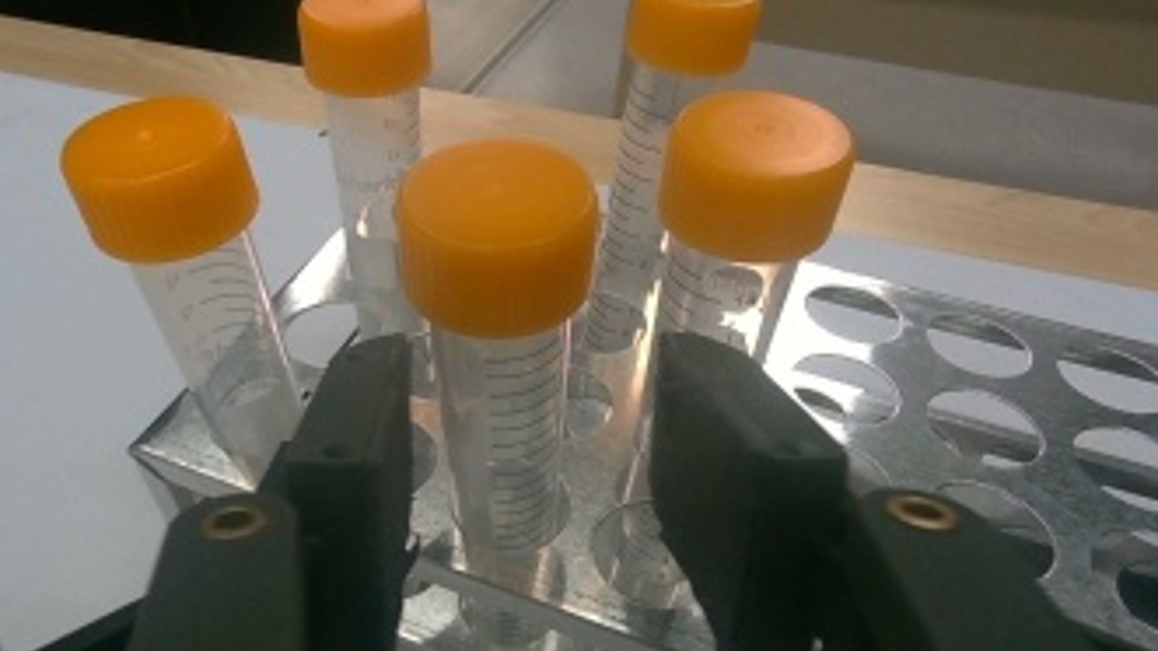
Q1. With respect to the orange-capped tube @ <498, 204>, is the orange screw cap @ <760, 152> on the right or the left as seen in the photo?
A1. right

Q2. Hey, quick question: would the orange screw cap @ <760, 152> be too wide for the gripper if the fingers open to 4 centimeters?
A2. no

